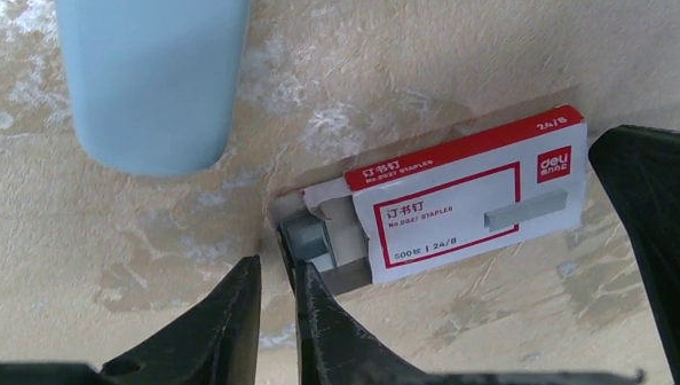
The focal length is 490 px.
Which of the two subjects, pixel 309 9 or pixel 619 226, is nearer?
pixel 309 9

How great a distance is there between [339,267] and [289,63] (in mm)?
63

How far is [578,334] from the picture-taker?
221 millimetres

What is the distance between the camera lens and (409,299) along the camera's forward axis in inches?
7.19

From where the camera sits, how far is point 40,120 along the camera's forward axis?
0.373 ft

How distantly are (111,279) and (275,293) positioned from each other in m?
0.053

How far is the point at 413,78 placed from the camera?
131 millimetres

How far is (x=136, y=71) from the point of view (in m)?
0.073

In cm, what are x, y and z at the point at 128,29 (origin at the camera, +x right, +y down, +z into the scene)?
(-3.0, -2.3, 6.8)

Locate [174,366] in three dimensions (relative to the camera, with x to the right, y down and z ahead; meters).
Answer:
(-0.024, 0.025, 0.069)

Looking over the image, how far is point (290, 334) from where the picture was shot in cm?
17.9

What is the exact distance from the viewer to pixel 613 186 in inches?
5.70

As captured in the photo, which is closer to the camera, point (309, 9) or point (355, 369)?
point (355, 369)

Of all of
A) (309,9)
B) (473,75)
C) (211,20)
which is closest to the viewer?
(211,20)

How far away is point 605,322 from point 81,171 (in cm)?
21.5

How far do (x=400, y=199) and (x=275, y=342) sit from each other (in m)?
0.078

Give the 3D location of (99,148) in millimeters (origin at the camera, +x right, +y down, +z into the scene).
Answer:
(-42, -8, 83)

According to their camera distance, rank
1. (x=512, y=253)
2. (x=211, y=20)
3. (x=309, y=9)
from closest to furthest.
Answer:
(x=211, y=20)
(x=309, y=9)
(x=512, y=253)

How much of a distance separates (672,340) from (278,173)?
107mm

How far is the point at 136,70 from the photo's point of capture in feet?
0.238

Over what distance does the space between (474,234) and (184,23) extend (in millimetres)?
110

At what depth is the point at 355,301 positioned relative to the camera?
0.177 m
